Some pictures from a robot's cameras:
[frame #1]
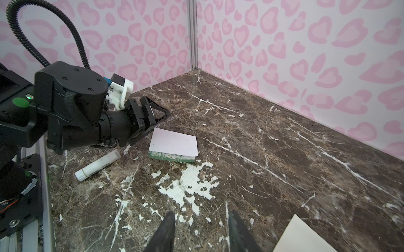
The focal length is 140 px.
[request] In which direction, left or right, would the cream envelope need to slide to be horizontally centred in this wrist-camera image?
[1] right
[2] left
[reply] [2] left
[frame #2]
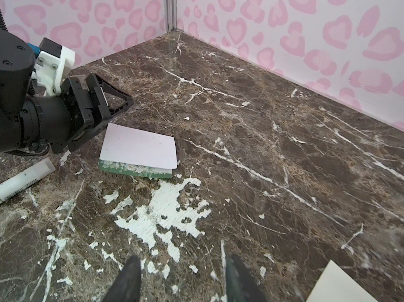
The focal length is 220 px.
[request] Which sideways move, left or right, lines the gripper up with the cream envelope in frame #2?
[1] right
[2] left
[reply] [1] right
